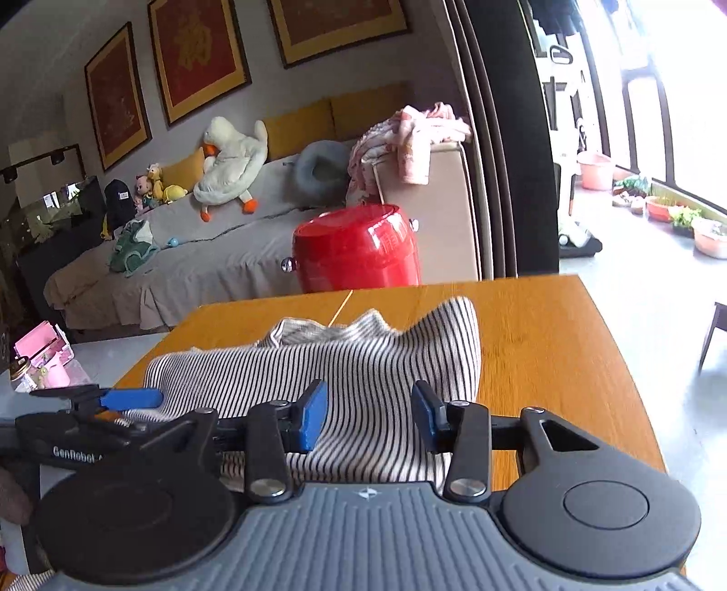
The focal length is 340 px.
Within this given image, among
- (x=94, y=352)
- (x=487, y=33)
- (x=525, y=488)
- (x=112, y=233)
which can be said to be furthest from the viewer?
(x=112, y=233)

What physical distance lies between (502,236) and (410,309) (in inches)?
32.00

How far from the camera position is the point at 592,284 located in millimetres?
1220

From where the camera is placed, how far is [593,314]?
0.817 ft

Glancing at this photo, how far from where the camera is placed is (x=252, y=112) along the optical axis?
1554mm

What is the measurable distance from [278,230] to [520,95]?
1.041 metres

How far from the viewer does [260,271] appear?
102.4cm

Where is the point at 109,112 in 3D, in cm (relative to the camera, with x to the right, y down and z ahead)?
(-198.4, -150.0, 168.1)

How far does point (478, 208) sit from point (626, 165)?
2.964 m

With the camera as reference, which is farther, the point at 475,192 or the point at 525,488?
the point at 475,192

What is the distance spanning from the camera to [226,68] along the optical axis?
4.742 ft

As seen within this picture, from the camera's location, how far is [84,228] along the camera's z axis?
6.214ft

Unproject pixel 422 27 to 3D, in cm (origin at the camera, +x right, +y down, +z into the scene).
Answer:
(25.5, -133.2, 117.8)

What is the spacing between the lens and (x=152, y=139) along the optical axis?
68.85 inches

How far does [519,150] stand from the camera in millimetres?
1071

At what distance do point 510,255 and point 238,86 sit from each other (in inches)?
65.53

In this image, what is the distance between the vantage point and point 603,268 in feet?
4.306

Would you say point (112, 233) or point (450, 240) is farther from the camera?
point (112, 233)

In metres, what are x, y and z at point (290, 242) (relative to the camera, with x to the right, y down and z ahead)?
(-0.245, -0.205, 1.029)

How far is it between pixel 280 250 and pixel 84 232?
2.162 m

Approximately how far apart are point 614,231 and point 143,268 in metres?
2.659

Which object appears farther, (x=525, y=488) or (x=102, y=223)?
(x=102, y=223)

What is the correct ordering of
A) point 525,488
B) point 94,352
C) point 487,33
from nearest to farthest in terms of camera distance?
point 525,488 < point 94,352 < point 487,33
